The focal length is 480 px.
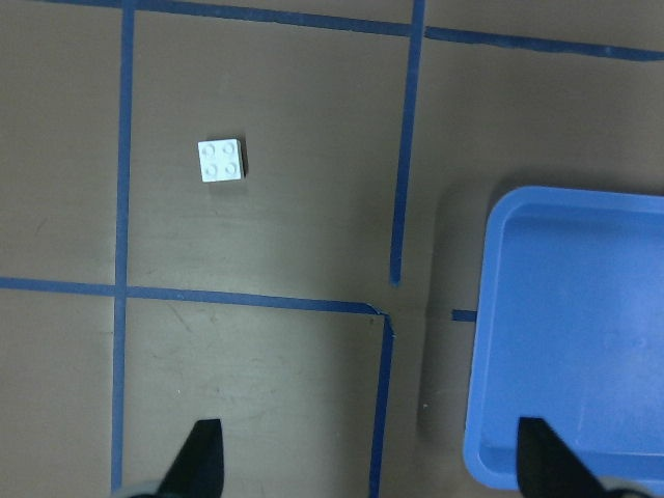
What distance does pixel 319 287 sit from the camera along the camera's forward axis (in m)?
0.432

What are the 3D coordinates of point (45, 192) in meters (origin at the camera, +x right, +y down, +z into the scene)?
(-0.250, -0.051, 0.415)

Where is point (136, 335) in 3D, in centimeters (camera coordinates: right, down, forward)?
(-17.9, 7.6, 43.4)

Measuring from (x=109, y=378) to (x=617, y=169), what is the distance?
0.493 metres

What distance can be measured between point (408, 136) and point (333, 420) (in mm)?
268

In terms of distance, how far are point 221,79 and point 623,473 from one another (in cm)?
50.3

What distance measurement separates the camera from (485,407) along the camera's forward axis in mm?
448

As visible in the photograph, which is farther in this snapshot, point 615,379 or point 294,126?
point 615,379

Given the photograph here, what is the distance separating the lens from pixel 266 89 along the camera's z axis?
16.12 inches

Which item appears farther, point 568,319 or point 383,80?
point 568,319

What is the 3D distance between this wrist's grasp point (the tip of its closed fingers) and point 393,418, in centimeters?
30.9

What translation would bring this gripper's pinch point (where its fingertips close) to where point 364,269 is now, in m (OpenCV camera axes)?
(0.014, -0.041, 0.271)

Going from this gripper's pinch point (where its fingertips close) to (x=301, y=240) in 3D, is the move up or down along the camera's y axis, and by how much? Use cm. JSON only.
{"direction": "up", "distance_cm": 6.7}

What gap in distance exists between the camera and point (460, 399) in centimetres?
44.8

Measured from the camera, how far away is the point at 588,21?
0.409 m

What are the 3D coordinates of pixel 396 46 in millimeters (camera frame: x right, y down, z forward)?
(53, -174, 408)

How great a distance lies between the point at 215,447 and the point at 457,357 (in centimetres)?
34.3

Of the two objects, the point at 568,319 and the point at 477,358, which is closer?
the point at 477,358

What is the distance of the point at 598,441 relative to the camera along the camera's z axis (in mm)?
456

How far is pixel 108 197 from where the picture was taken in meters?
0.418

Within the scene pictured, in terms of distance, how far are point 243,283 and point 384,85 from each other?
0.212 m

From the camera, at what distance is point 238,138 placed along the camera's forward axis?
414mm

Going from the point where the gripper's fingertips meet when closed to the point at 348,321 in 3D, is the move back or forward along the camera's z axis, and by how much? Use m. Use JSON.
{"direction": "forward", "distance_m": 0.277}

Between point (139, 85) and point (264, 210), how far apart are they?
0.483 feet

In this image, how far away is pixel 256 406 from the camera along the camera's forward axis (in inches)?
17.52
